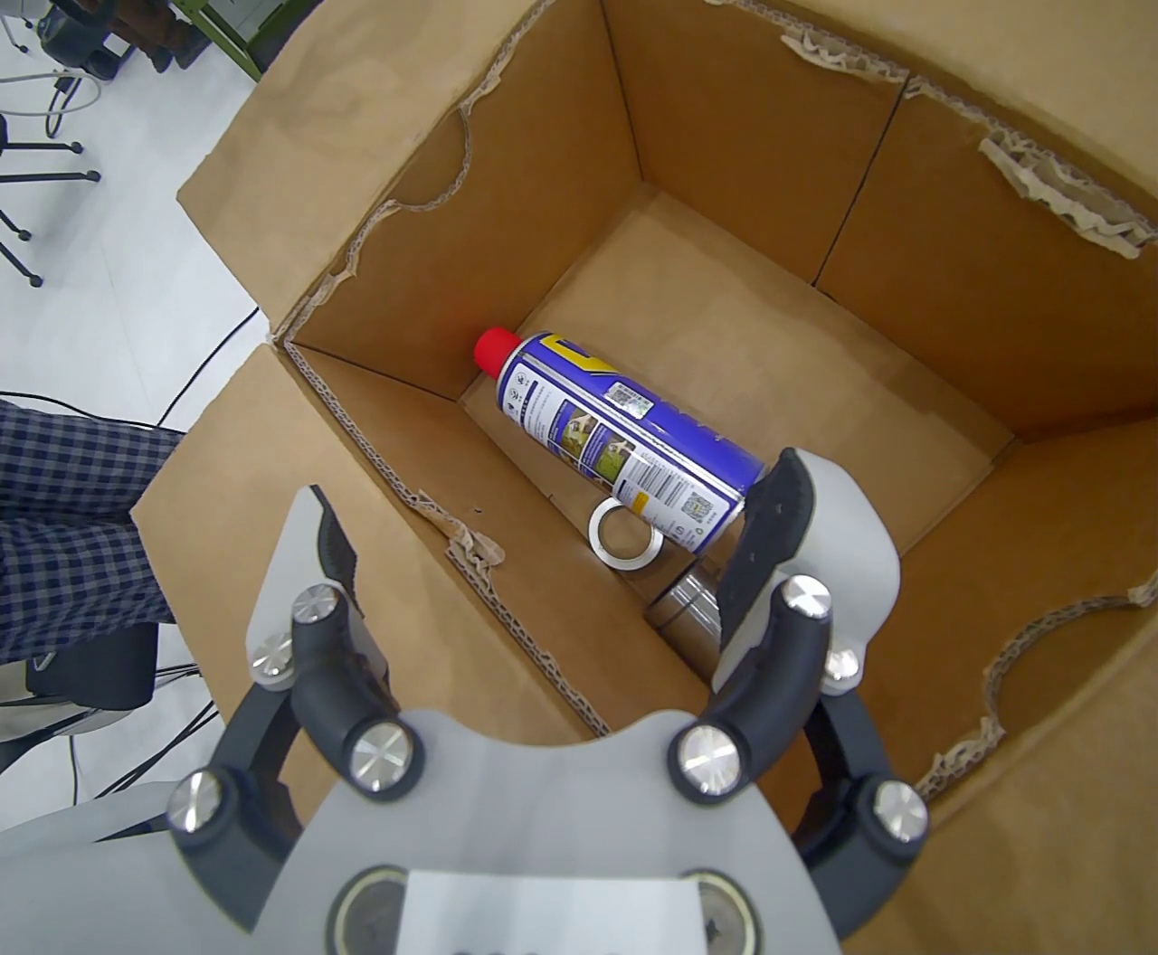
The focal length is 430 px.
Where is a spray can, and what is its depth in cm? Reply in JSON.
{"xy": [685, 478], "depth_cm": 22.1}
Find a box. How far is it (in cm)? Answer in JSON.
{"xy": [874, 237], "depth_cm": 18.7}
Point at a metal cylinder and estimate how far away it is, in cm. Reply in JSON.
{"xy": [685, 615], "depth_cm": 22.9}
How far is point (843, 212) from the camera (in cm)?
18.9
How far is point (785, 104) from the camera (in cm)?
16.4
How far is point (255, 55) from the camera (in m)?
1.158
